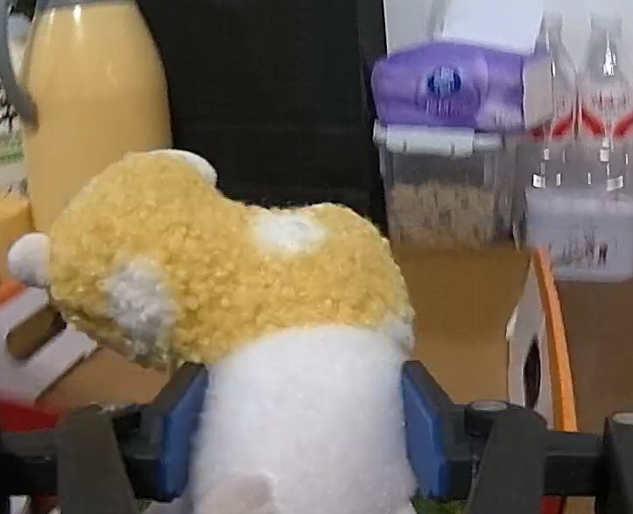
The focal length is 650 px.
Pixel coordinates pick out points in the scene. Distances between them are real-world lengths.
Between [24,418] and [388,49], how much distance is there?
20.71 inches

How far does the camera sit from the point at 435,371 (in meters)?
0.415

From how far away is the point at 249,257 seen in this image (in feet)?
0.477

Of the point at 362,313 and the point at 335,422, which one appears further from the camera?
the point at 362,313

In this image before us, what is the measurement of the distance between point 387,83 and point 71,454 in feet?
1.660

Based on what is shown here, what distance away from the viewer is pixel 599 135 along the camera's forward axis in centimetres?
57.6

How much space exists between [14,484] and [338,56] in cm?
52.4

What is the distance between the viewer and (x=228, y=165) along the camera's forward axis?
638 millimetres

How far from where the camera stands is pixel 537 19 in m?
0.532

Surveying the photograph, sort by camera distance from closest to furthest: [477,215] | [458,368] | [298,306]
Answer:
1. [298,306]
2. [458,368]
3. [477,215]

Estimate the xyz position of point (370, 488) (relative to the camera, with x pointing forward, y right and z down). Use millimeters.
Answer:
(114, 10, 42)

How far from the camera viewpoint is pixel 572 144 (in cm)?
58.9

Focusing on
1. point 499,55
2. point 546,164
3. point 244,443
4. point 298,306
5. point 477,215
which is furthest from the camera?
point 546,164

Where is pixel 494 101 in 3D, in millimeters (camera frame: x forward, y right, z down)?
(500, 143, -124)

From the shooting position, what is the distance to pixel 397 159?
568mm

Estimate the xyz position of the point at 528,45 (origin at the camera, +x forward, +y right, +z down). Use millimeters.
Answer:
(522, 184, -181)

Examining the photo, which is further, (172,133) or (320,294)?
(172,133)

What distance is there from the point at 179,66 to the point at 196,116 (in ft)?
0.181

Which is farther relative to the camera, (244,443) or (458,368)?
(458,368)

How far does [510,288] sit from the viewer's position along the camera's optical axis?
42.9 centimetres

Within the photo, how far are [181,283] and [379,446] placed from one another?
0.056 m

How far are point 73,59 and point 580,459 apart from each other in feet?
1.664

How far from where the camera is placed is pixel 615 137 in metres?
0.570
